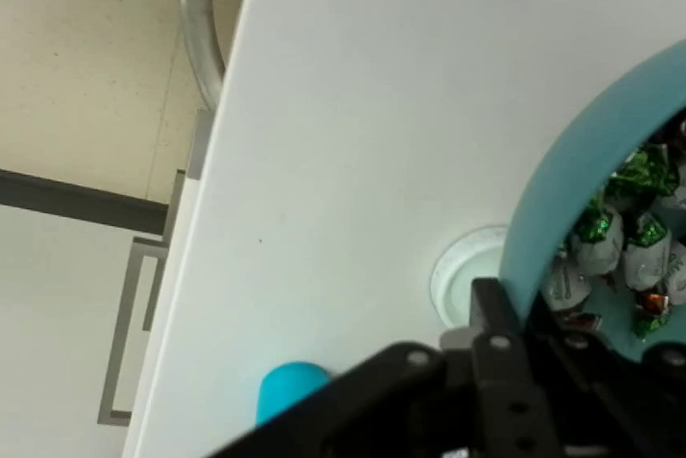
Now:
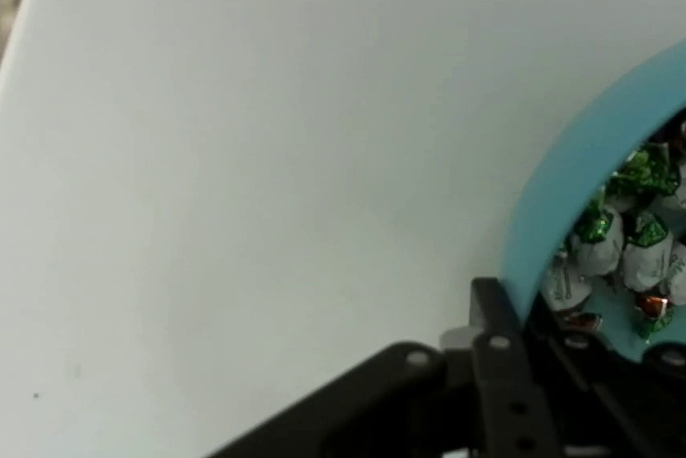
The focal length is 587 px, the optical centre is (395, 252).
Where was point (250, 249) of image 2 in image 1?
[369, 115]
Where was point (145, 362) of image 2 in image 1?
[316, 206]
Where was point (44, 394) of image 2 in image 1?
[260, 237]
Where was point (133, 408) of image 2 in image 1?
[311, 243]
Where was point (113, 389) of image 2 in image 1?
[299, 229]
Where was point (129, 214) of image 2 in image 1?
[303, 102]
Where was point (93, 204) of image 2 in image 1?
[285, 98]
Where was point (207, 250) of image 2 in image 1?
[346, 119]
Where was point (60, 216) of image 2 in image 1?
[268, 109]
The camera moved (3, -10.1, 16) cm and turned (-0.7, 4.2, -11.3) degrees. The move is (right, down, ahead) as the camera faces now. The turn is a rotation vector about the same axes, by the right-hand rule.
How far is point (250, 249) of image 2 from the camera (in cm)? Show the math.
Same point in image 1: (369, 115)
Lens distortion: small
With the camera's turn undone = (369, 115) rotated by (0.7, -4.2, 11.3) degrees = (354, 100)
Shift in y = 100 − 249 = -149 px
Pixels from centre = 100 − 252 = -152 px
Depth = (focal length × move down − pixels from centre × move ahead) ÷ shift = (587 × (-10.1) − (-152) × 16) ÷ (-149) = (-5928.7 − (-2432)) ÷ (-149) = -3496.7 ÷ (-149) = 23.5 cm
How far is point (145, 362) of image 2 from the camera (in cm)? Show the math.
Same point in image 1: (316, 206)
Lens distortion: small
With the camera's turn undone = (316, 206) rotated by (0.7, -4.2, 11.3) degrees = (283, 179)
Shift in y = 179 − 362 = -183 px
Pixels from centre = 179 − 252 = -73 px
Depth = (focal length × move down − pixels from centre × move ahead) ÷ shift = (587 × (-10.1) − (-73) × 16) ÷ (-183) = (-5928.7 − (-1168)) ÷ (-183) = -4760.7 ÷ (-183) = 26.0 cm
